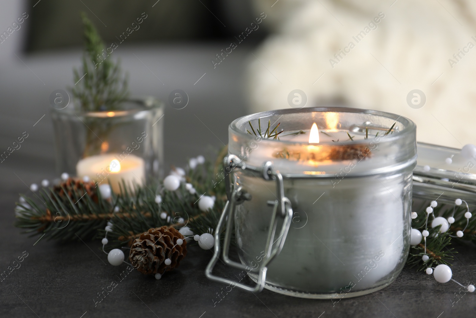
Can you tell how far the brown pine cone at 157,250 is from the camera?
40.6 cm.
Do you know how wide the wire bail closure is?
3.6 cm.
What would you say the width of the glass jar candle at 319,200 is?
11.4 cm.
